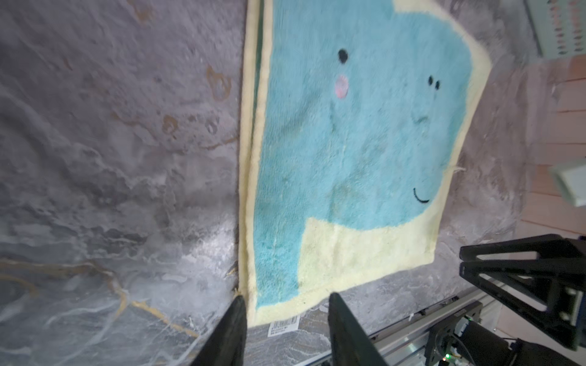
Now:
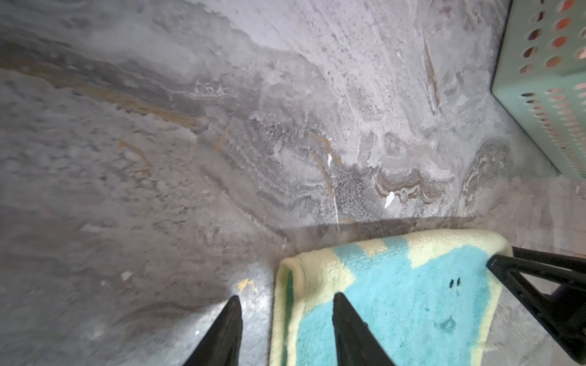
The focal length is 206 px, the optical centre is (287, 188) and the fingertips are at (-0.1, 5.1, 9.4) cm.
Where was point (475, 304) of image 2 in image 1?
[451, 124]
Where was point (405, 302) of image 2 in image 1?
[385, 63]
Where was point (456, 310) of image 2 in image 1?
[432, 114]
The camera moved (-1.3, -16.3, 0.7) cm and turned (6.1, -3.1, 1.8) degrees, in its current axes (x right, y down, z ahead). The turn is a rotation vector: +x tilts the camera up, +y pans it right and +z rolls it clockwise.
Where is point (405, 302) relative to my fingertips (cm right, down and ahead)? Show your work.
Match in image 1: (385, 63)
Lens distortion: small
Corrected for the turn = (385, 63) rotated by (-6.1, 3.1, -1.8) degrees = (389, 85)
Shift in y = 85 - 302 = -217 px
Pixels from centre = 85 - 188 = -103 px
Depth = (focal length * move down - pixels from centre * move ahead) / shift = (206 * (-16.3) - (-103) * 0.7) / (-217) = (-3357.8 - (-72.1)) / (-217) = -3285.7 / (-217) = 15.1 cm
Right of the camera ~ 8.7 cm
Down from the camera ~ 7.8 cm
From the fingertips = (right, down, depth) - fingertips = (8.7, 7.8, 15.1) - (-0.1, 5.1, 9.4) = (8.8, 2.7, 5.7) cm
Is that point where the fingertips would close? no
